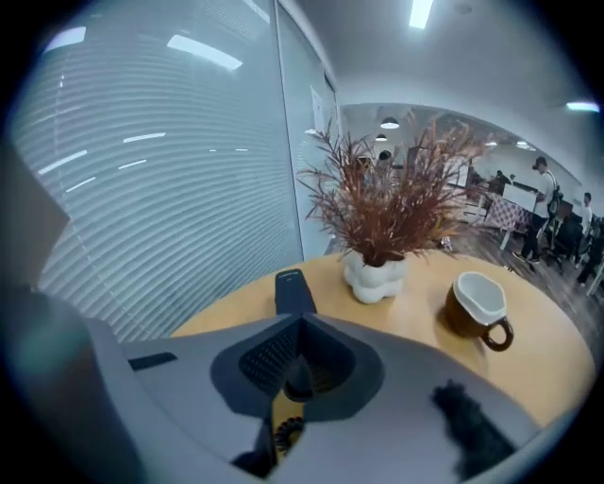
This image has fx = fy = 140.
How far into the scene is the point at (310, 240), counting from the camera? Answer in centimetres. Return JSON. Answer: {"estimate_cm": 127.0}
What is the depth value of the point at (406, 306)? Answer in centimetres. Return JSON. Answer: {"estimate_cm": 21.2}
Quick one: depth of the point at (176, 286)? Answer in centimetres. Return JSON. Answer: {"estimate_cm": 32.7}
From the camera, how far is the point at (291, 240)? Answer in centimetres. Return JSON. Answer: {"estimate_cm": 96.0}
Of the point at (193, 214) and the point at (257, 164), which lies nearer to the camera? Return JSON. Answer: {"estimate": "point at (193, 214)"}
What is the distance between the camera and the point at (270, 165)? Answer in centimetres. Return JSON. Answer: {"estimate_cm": 65.7}
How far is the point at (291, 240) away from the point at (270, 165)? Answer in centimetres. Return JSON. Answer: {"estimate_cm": 48.9}
